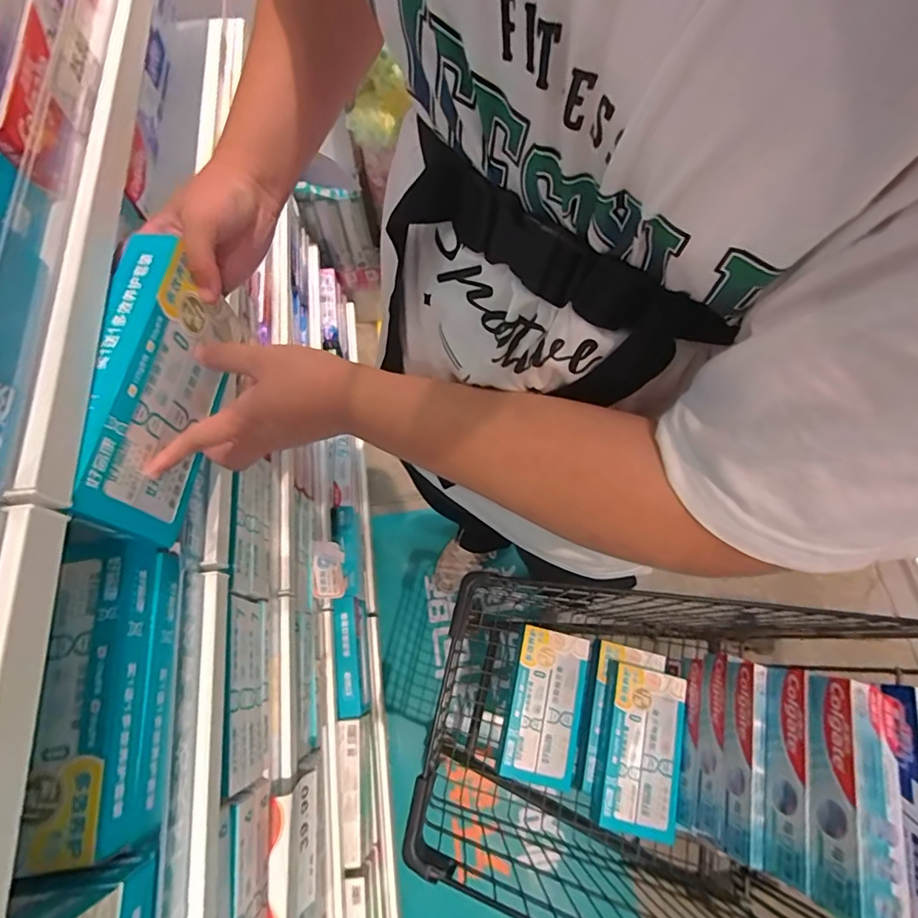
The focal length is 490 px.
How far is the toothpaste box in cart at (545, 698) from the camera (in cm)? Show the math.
Edge pixels: (559, 632), (533, 784)
True span ~ 24.8 cm
Span in the image = sqrt((559 - 533)**2 + (784 - 632)**2) = 154 px
Distance from the camera = focal length * true span / span in the image = 490 * 24.8 / 154 = 78.9 cm
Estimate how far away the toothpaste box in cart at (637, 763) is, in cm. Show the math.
Edge pixels: (648, 669), (635, 836)
True span ~ 25.2 cm
Span in the image = sqrt((648 - 635)**2 + (836 - 669)**2) = 168 px
Distance from the camera = focal length * true span / span in the image = 490 * 25.2 / 168 = 73.5 cm
